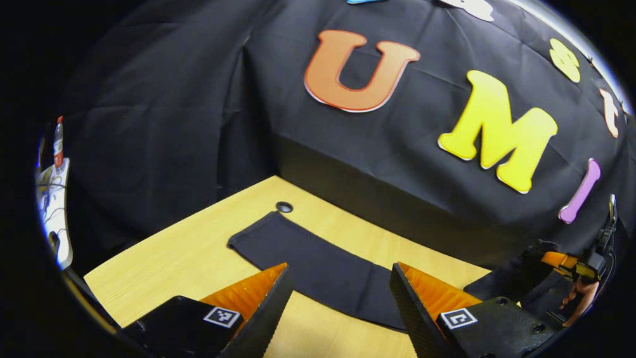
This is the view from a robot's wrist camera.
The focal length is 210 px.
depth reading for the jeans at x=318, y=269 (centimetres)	40
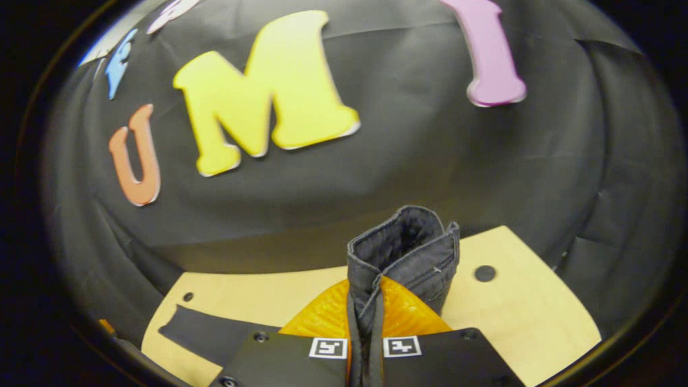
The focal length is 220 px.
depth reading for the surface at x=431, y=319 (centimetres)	8
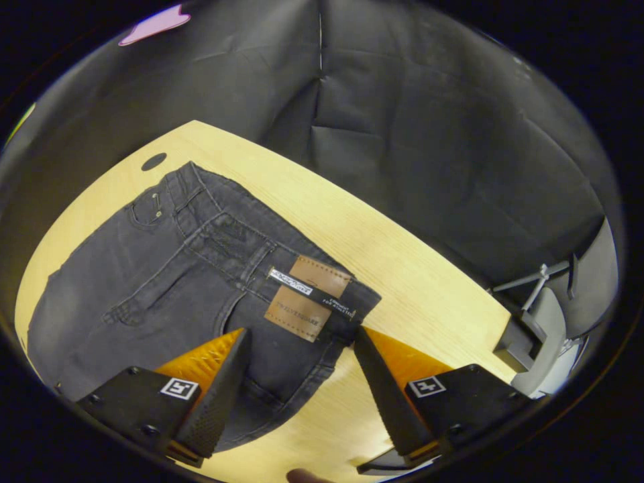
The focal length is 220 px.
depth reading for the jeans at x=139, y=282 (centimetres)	15
